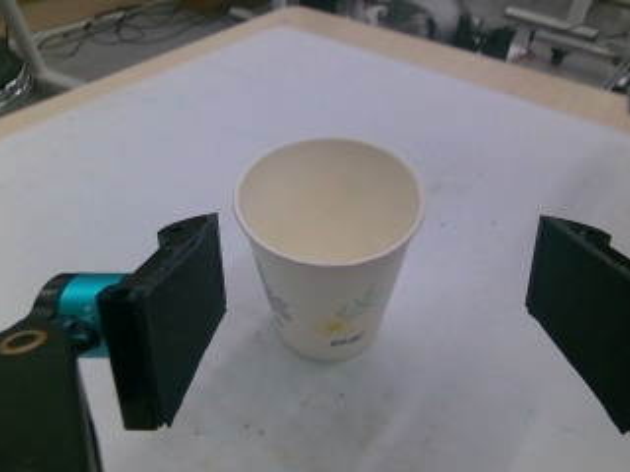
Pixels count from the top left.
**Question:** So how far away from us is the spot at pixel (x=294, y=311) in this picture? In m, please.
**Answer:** 0.166

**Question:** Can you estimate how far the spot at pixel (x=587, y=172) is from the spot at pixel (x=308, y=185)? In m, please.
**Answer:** 0.228

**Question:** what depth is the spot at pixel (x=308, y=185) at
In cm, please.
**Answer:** 19.2

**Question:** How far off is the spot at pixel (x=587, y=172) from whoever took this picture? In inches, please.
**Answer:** 11.7

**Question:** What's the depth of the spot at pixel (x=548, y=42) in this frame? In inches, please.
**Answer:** 77.3

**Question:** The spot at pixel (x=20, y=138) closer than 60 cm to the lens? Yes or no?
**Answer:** Yes

